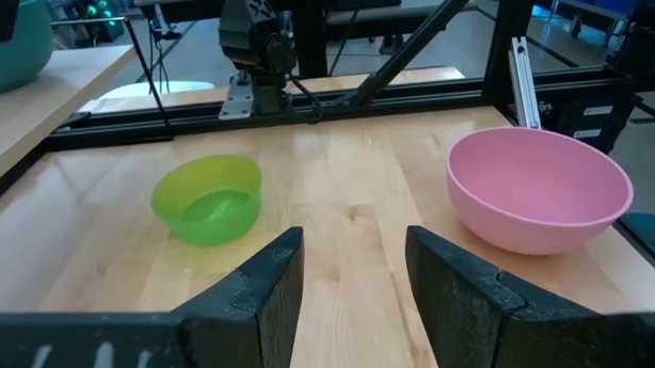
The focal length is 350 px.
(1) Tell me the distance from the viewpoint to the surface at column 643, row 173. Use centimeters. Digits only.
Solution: 153.9
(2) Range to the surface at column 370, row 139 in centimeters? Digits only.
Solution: 50.5
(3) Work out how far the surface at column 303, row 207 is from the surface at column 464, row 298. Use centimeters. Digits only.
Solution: 33.4
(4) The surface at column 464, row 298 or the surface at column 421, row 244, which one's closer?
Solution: surface at column 464, row 298
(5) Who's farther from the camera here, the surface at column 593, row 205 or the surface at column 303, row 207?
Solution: surface at column 303, row 207
